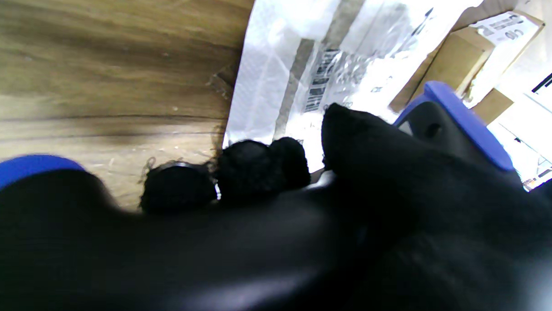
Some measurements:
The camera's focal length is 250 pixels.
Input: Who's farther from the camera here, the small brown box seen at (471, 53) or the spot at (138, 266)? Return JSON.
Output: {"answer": "small brown box seen at (471, 53)"}
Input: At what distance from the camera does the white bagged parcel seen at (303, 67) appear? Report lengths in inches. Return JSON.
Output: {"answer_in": 4.7}
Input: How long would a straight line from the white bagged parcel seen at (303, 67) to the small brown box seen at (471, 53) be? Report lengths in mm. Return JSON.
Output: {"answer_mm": 169}
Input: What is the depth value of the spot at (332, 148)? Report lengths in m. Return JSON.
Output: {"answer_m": 0.075}
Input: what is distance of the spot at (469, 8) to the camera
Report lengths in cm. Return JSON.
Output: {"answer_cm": 18.4}
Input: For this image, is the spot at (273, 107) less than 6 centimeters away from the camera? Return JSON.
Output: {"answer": false}
